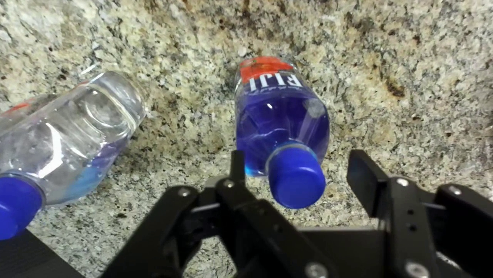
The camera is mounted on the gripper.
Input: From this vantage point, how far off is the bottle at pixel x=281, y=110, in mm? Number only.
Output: 179
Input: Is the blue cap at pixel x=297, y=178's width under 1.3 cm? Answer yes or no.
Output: no
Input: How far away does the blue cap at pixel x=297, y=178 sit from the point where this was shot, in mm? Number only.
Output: 147
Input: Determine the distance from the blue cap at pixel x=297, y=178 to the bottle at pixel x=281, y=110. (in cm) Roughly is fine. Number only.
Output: 5
